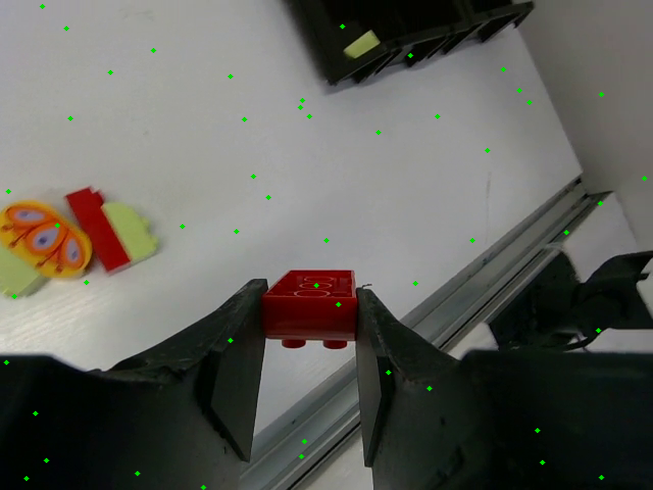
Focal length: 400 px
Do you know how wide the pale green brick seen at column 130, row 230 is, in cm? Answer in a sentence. The pale green brick seen at column 130, row 230 measures 2.5 cm across.
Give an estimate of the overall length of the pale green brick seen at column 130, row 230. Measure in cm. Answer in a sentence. The span of the pale green brick seen at column 130, row 230 along its longest direction is 4.7 cm.
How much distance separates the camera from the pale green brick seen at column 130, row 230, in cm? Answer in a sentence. The photo places the pale green brick seen at column 130, row 230 at a depth of 30.2 cm.
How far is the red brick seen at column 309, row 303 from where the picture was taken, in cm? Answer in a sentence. By my estimate, the red brick seen at column 309, row 303 is 13.2 cm from the camera.
